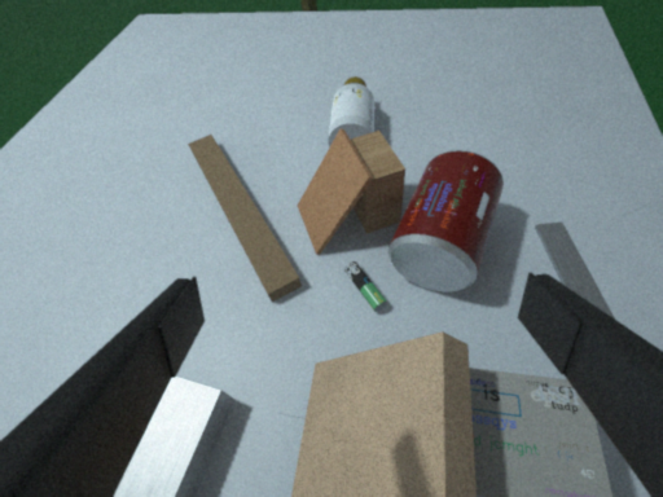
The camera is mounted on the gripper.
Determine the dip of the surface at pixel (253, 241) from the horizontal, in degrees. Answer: 0
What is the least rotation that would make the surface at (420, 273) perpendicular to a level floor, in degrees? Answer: 0
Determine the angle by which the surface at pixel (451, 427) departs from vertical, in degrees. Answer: 49
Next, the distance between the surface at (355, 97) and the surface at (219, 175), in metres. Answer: 0.18
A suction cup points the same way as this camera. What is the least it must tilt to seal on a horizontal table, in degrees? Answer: 35
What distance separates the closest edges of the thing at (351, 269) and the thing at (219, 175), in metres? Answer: 0.04
